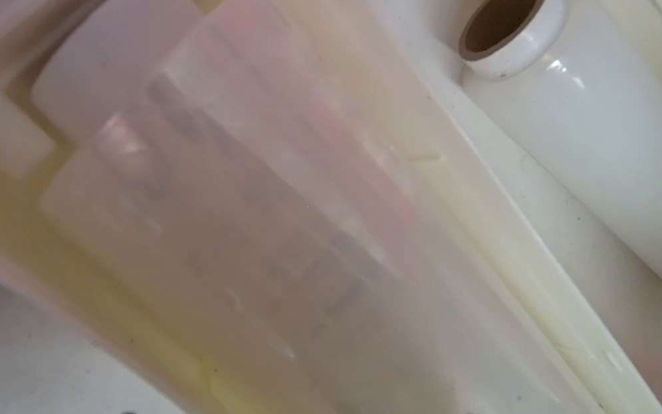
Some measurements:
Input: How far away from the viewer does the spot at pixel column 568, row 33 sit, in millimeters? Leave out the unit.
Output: 165
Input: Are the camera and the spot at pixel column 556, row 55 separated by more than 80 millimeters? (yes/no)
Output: Yes
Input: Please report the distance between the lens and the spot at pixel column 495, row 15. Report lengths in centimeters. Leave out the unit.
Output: 18.7
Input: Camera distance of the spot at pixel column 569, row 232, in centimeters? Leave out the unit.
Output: 24.0
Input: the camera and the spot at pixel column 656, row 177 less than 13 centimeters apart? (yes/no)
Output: No
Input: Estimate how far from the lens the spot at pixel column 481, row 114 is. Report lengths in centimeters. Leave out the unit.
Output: 20.9
